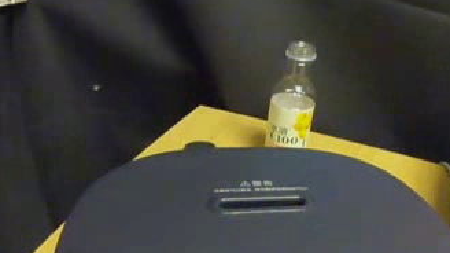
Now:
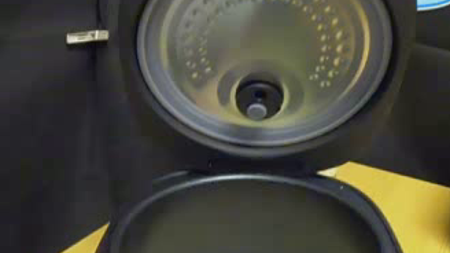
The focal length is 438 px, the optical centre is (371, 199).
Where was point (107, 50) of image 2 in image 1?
[27, 13]
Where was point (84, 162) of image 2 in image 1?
[7, 147]
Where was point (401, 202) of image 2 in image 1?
hidden
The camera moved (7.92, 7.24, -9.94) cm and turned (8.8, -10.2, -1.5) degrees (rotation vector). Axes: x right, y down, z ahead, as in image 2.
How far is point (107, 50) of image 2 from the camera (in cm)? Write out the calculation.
Same point in image 1: (27, 13)
Lens distortion: too large to triangulate
Depth by eye ~ 82.3 cm
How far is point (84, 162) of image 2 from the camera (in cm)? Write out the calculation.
Same point in image 1: (7, 147)
Lens distortion: too large to triangulate
Depth by eye ~ 88.9 cm
